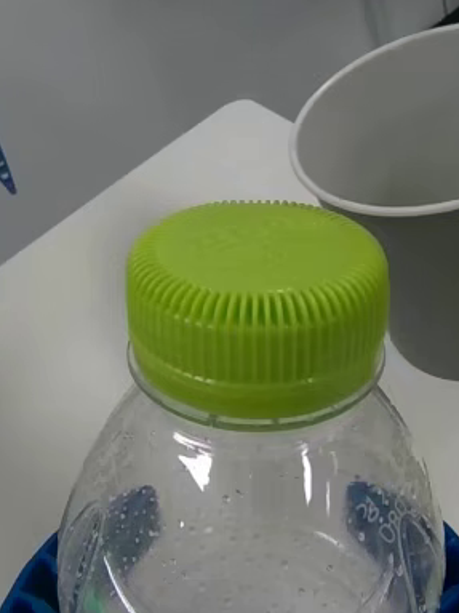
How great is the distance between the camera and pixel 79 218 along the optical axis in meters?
0.974

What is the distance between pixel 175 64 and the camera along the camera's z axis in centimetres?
186.8

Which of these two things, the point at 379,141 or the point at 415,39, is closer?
the point at 415,39

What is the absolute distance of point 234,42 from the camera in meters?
1.932

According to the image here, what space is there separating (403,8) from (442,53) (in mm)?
1963

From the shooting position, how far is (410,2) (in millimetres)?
2207

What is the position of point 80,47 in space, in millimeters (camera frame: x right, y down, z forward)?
(-400, -698, 1706)

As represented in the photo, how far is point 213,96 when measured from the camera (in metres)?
1.988

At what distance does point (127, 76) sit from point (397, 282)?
61.41 inches

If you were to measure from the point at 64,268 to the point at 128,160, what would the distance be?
112.1 centimetres

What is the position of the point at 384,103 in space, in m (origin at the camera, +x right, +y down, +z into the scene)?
(0.130, -0.171, 0.523)

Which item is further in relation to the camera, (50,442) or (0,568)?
(50,442)

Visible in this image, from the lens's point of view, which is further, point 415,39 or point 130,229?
point 130,229

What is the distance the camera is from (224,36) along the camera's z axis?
190.4 centimetres

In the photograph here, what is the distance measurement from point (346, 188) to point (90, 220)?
0.529 metres

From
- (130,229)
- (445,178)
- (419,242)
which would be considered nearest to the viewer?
(419,242)

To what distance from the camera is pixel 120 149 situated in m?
1.914

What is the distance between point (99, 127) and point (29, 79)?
24.0 centimetres

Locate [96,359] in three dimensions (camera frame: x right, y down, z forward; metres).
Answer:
(-0.156, 0.062, 0.751)

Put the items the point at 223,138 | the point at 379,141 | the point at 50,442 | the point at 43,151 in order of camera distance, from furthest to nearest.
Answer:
the point at 43,151
the point at 223,138
the point at 50,442
the point at 379,141

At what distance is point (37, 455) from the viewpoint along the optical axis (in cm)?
68.4

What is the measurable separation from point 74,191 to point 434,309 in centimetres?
160.9

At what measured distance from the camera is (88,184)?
1918mm
